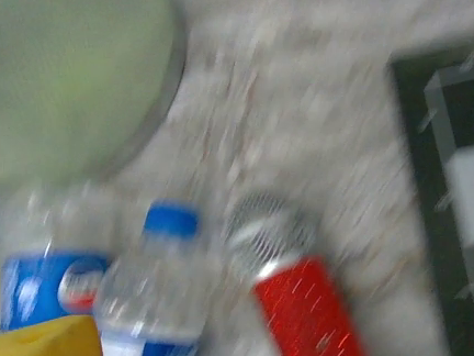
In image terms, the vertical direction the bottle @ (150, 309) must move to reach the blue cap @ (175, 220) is up.
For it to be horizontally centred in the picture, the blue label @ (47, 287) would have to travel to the right.
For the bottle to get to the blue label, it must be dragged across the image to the left.
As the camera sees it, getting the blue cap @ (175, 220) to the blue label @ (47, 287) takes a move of 67 millimetres left, 35 millimetres down and 13 millimetres back.
